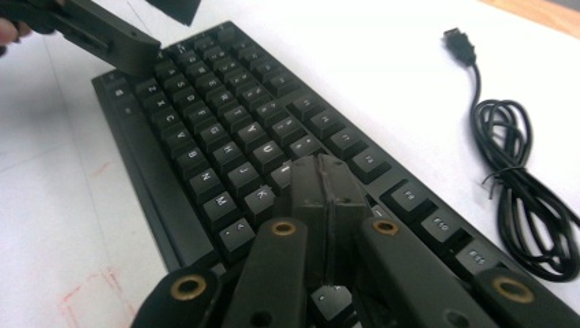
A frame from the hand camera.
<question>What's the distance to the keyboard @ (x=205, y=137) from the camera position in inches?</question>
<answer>roughly 7.1 inches</answer>
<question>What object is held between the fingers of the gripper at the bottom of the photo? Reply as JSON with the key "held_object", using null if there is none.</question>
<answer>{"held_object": null}</answer>
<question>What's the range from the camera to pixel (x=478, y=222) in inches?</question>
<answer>roughly 6.3 inches</answer>
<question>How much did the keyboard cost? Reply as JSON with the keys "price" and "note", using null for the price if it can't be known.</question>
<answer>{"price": null, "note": "The photo can't show what the keyboard cost."}</answer>
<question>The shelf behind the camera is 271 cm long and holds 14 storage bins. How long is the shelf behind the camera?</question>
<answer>The shelf behind the camera is 271 cm long.</answer>
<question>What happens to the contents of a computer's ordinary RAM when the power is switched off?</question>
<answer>Its contents are lost, because ordinary RAM needs power to keep data.</answer>
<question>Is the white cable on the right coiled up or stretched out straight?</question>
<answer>Coiled up, but it's black, not white.</answer>
